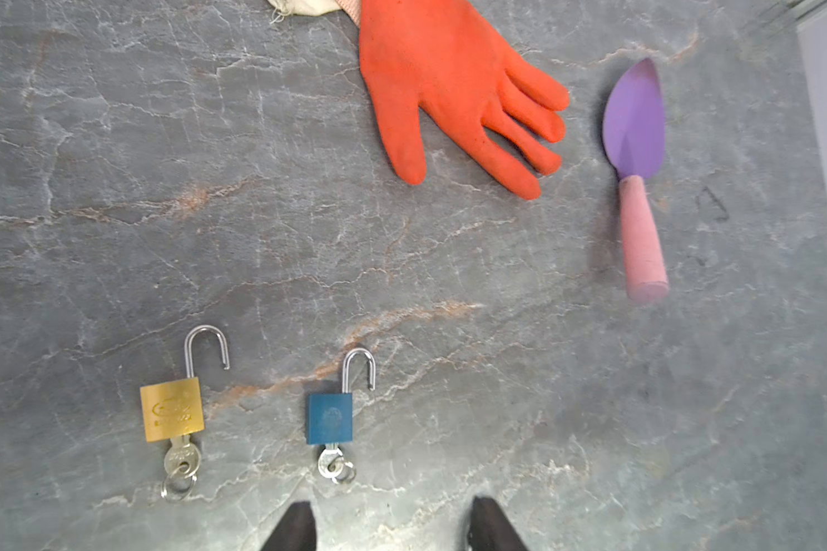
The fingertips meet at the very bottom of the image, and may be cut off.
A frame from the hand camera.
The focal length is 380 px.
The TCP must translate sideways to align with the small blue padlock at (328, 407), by 2.8 cm to the left.
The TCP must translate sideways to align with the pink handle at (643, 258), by 19.2 cm to the right.
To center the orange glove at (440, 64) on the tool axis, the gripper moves 3.9 cm to the right and 11.3 cm up.
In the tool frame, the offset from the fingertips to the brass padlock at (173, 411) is 9.8 cm to the left, 3.1 cm down and 7.7 cm forward.
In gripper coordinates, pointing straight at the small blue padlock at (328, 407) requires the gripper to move down.
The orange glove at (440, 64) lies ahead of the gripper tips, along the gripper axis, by 22.6 cm.
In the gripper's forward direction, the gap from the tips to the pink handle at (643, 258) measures 19.7 cm.
